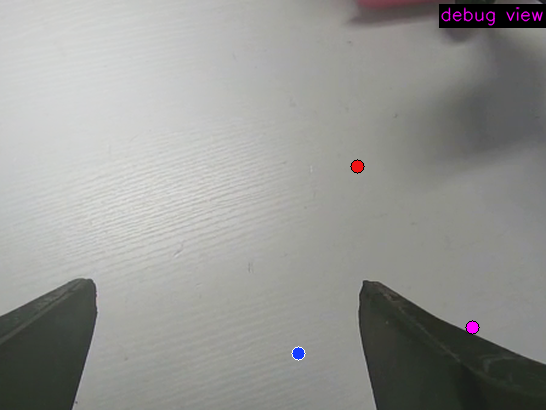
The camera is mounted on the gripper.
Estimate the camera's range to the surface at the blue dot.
12.3 inches.
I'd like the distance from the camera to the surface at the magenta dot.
13.7 inches.
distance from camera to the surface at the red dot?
13.9 inches.
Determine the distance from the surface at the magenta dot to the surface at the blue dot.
5.2 inches.
